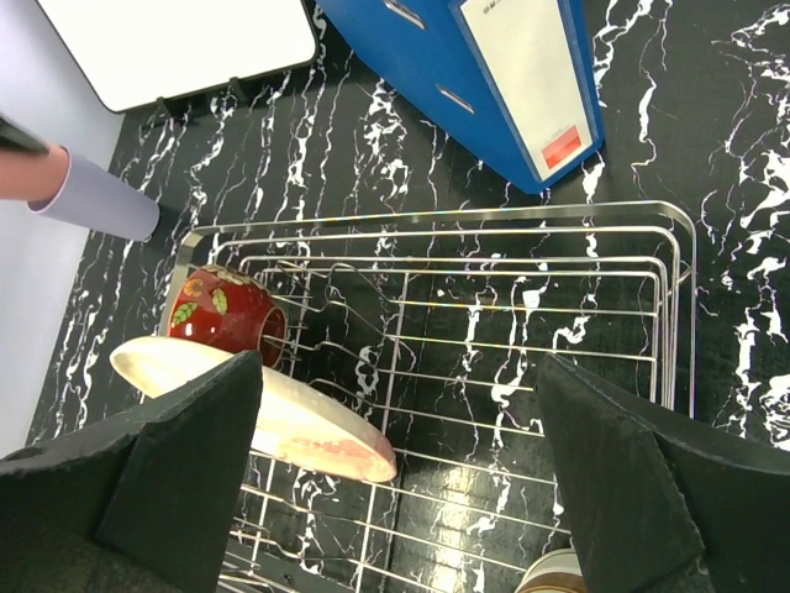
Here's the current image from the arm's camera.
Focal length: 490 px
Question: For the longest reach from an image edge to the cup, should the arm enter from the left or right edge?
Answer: right

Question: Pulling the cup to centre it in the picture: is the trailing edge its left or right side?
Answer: left

